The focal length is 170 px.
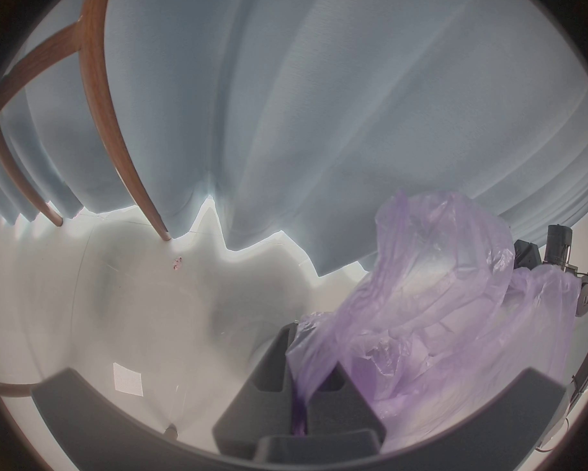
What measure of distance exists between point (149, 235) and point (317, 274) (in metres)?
0.400

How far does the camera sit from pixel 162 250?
299mm

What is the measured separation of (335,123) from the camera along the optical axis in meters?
0.138

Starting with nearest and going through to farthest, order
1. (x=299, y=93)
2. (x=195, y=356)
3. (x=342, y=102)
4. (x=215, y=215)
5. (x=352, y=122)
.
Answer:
(x=299, y=93)
(x=342, y=102)
(x=352, y=122)
(x=195, y=356)
(x=215, y=215)

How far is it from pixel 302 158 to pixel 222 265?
0.284m

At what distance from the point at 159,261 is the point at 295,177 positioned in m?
0.319

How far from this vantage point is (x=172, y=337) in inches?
9.60

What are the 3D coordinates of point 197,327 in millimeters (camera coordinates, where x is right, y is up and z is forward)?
(-189, -179, 273)

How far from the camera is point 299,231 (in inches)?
14.93

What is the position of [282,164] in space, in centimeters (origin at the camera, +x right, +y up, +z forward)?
(-1.2, 6.9, 15.5)

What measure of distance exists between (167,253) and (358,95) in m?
0.406

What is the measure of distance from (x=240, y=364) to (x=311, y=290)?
0.784 ft

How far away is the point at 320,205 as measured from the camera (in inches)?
11.69

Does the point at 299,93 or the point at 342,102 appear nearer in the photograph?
the point at 299,93

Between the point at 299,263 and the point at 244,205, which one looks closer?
the point at 244,205

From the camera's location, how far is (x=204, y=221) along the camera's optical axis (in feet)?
1.195

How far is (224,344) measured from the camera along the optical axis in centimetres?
28.1

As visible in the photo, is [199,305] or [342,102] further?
[199,305]

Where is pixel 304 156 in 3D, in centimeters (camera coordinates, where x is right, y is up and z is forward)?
(1.1, 8.2, 16.4)

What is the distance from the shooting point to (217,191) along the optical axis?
1.046 ft

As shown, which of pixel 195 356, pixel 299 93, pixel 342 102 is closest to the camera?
pixel 299 93

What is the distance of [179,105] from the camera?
121 millimetres

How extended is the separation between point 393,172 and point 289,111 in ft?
0.517
